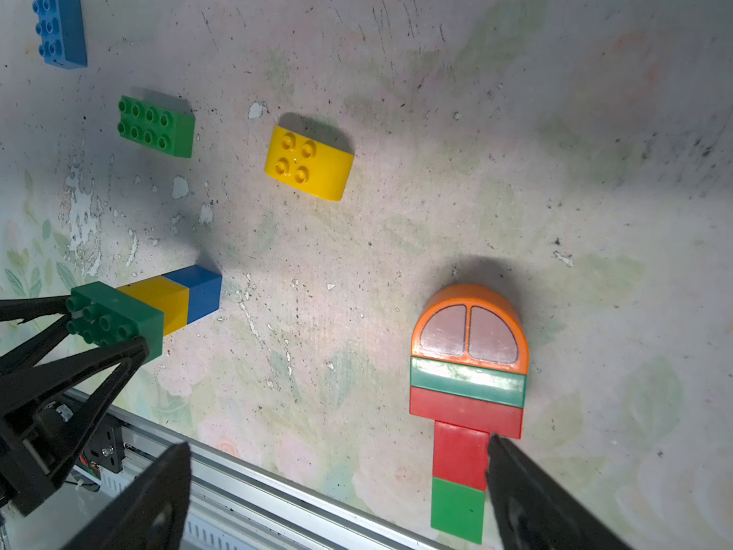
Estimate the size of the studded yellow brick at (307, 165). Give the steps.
True span: about 5.8 cm
Opposite edges: (269, 150), (346, 180)
Span in the image = sqrt((346 - 269)^2 + (180 - 150)^2) = 83 px
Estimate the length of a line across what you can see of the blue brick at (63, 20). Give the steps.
True span: about 4.0 cm
Opposite edges: (36, 24), (82, 18)
Span in the image = sqrt((82 - 36)^2 + (24 - 18)^2) = 46 px
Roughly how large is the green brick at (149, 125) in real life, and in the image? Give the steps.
True span: about 6.7 cm
Opposite edges: (120, 117), (193, 138)
Span in the image = sqrt((193 - 120)^2 + (138 - 117)^2) = 76 px
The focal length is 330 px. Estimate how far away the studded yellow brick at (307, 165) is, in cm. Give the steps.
Distance = focal length * true span / span in the image = 330 * 5.8 / 83 = 23.1 cm
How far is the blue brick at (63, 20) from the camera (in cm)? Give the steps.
Distance = focal length * true span / span in the image = 330 * 4.0 / 46 = 28.7 cm
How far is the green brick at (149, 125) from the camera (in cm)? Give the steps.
Distance = focal length * true span / span in the image = 330 * 6.7 / 76 = 29.1 cm
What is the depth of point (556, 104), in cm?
17.8
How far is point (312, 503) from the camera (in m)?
0.301
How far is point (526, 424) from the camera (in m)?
0.212
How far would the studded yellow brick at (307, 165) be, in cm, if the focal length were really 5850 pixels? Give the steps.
Distance = focal length * true span / span in the image = 5850 * 5.8 / 83 = 408.8 cm
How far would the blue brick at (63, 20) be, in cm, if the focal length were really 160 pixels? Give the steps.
Distance = focal length * true span / span in the image = 160 * 4.0 / 46 = 13.9 cm
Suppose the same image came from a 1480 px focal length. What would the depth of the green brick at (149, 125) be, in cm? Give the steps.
Distance = focal length * true span / span in the image = 1480 * 6.7 / 76 = 130.5 cm
